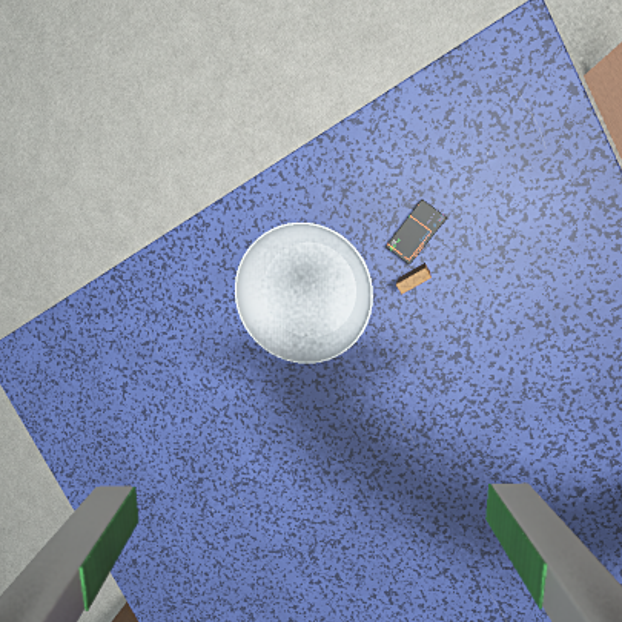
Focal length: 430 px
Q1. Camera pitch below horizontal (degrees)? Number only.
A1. 72

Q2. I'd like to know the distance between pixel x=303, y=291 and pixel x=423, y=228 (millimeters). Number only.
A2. 131

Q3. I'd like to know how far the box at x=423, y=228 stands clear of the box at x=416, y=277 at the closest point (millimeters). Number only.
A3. 6

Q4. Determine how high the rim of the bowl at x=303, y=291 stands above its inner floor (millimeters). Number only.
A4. 29

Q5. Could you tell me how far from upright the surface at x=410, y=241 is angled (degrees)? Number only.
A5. 90

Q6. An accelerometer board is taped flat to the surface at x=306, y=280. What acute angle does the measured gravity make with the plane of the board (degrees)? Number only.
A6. 90

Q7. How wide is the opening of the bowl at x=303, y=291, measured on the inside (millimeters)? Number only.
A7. 132

